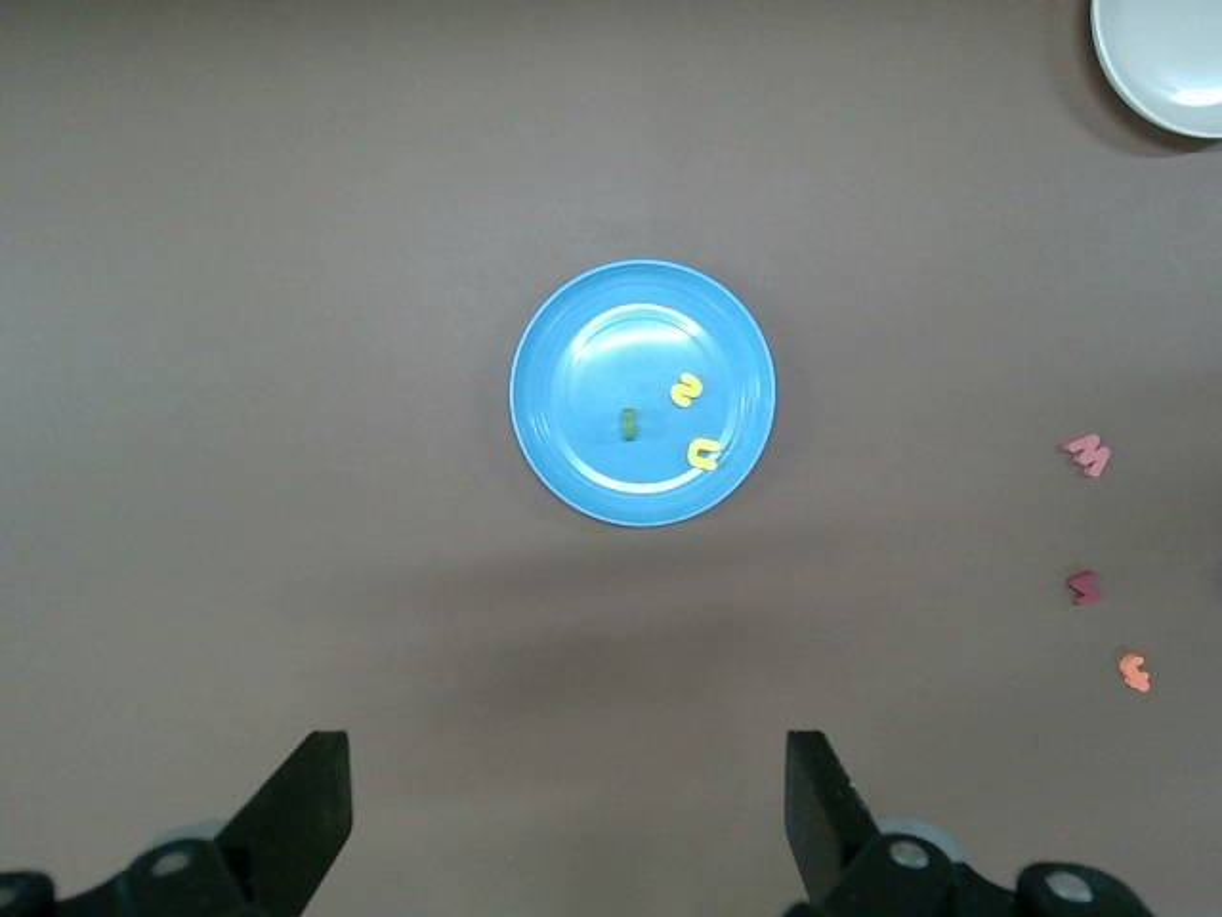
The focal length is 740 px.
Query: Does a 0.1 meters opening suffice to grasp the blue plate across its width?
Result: no
